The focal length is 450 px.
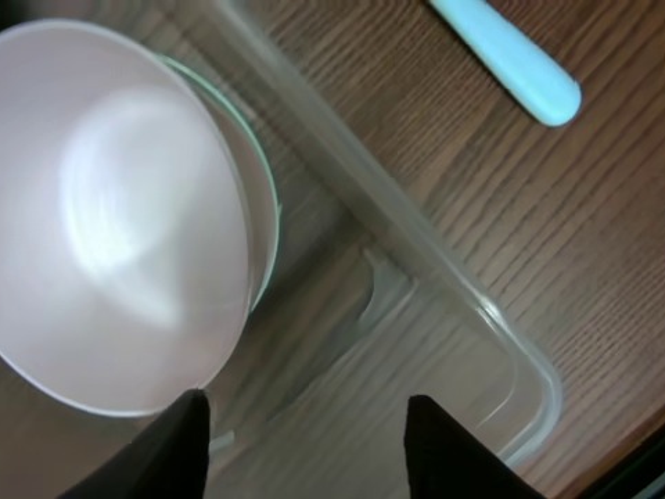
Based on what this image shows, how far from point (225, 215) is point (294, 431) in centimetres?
12.5

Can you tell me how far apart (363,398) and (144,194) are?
149 mm

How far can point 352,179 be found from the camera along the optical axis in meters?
0.208

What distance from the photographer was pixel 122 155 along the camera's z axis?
181 mm

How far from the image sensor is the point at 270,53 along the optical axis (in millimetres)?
191

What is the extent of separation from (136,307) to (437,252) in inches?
5.54

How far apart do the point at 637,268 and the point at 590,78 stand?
9.9cm

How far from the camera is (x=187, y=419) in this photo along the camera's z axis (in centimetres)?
7.7

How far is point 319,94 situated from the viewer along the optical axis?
0.197 meters

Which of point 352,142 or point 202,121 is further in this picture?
point 352,142

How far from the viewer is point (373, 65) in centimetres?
19.7

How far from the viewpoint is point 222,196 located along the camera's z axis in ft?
0.611

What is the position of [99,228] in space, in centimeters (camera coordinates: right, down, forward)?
(-9.9, -0.9, 18.6)

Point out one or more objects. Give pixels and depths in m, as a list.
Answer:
- white bowl (89, 208): 0.183 m

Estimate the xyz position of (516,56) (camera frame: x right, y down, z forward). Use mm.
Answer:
(78, -82, 194)

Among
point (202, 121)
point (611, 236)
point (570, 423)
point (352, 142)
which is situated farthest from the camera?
point (570, 423)

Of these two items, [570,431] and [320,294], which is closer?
[320,294]

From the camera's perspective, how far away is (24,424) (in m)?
0.222
